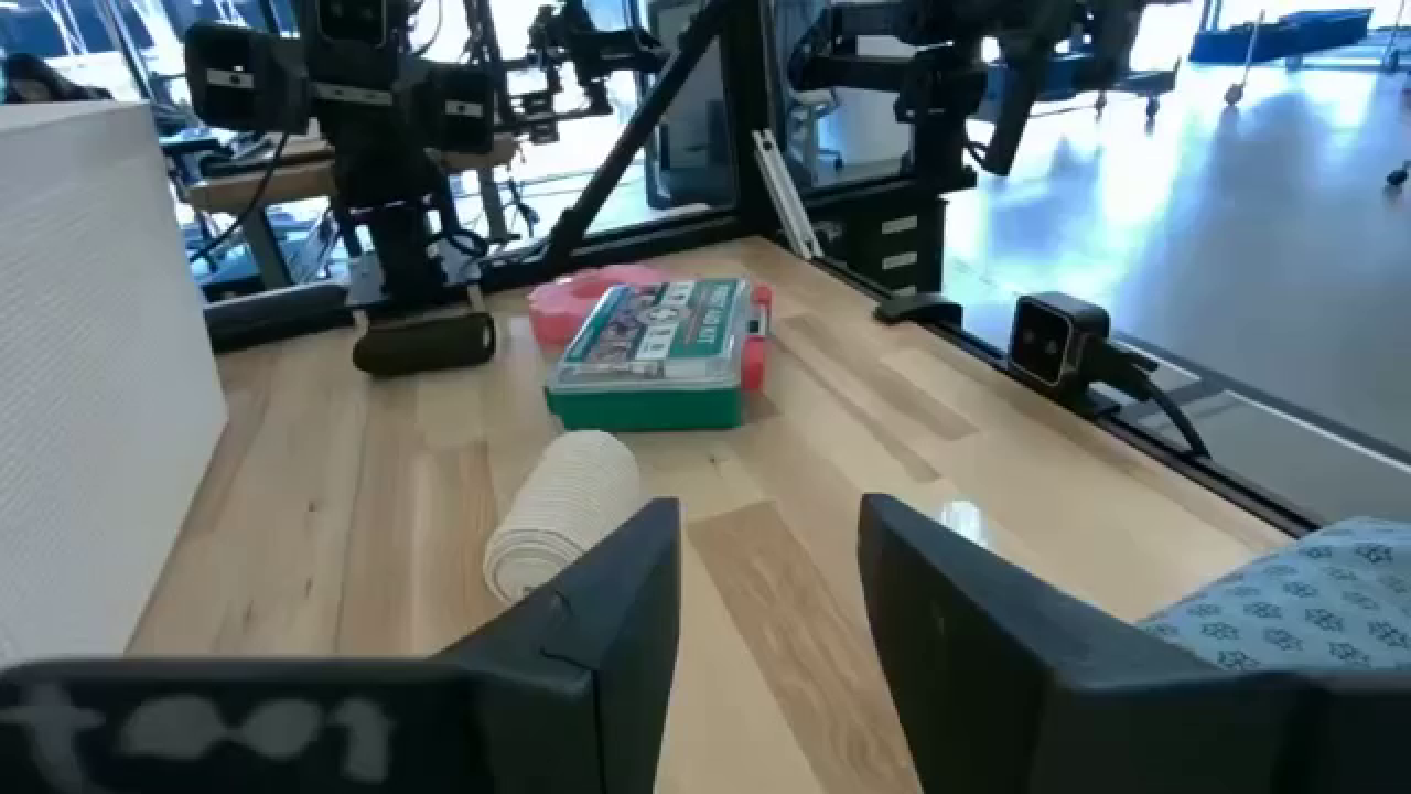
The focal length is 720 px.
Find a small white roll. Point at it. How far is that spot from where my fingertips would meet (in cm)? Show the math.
Where the fingertips would meet: at (777, 529), depth ≈ 11.0 cm
Small white roll: at (580, 495), depth ≈ 31.1 cm
Ahead = object depth - fingertip depth = 31.1 - 11.0 = 20.1 cm
Right of the fingertips ≈ -6.7 cm
Down from the fingertips ≈ 2.0 cm
Distance = √(ahead² + right² + down²) = √(20.1² + (-6.7)² + 2.0²) = 21.3 cm
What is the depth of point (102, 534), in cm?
31.1
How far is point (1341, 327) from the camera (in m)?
2.113
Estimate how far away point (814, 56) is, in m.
0.896
